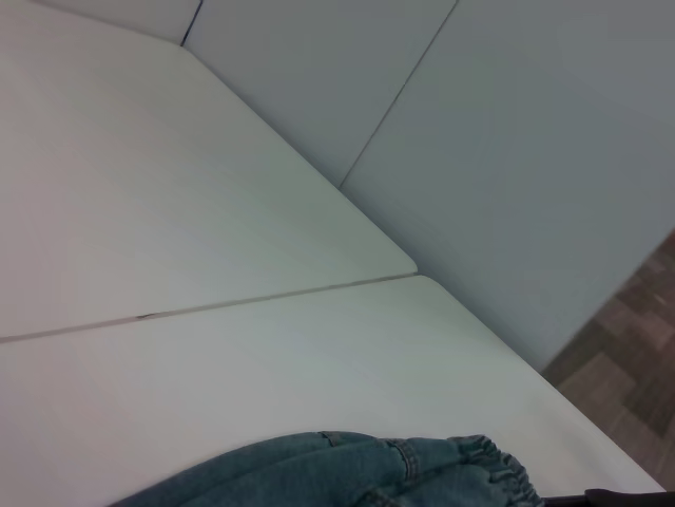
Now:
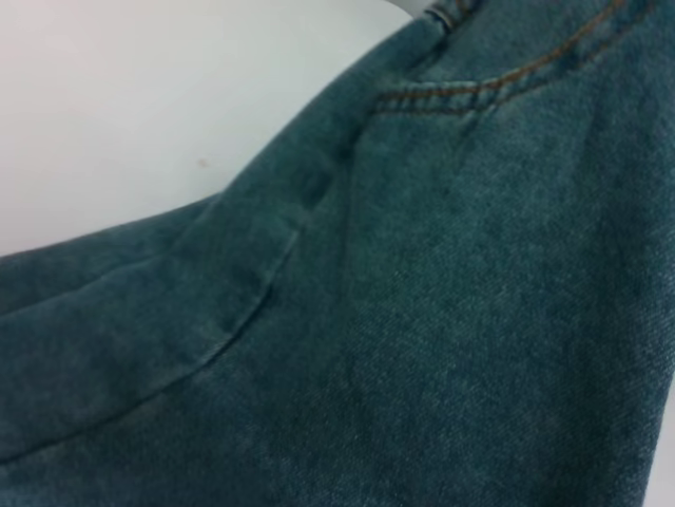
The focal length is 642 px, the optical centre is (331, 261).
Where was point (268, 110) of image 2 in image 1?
[367, 384]
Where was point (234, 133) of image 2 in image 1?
[351, 406]
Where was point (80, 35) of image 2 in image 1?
[258, 347]
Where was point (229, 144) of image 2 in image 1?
[349, 415]
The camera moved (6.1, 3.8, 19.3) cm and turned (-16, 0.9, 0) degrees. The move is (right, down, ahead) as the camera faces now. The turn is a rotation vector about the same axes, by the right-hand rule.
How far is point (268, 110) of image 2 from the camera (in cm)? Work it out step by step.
Same point in image 1: (367, 384)
Lens distortion: small
Corrected for the turn = (367, 384) rotated by (16, -0.9, 0) degrees = (356, 203)
Disparity in y = 203 − 110 = 93 px
Pixels from centre = 203 − 261 = -58 px
Depth = (focal length × move down − pixels from centre × move ahead) / disparity = (642 × 3.8 − (-58) × 19.3) / 93 = (2439.6 − (-1119.4)) / 93 = 3559 / 93 = 38.3 cm
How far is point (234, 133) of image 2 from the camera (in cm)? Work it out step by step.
Same point in image 1: (351, 406)
Lens distortion: small
Corrected for the turn = (351, 406) rotated by (16, -0.9, 0) degrees = (341, 224)
Disparity in x = 341 − 234 = 107 px
Pixels from centre = 341 − 331 = 10 px
Depth = (focal length × move right − pixels from centre × move ahead) / disparity = (642 × 6.1 − 10 × 19.3) / 107 = (3916.2 − 193) / 107 = 3723.2 / 107 = 34.8 cm
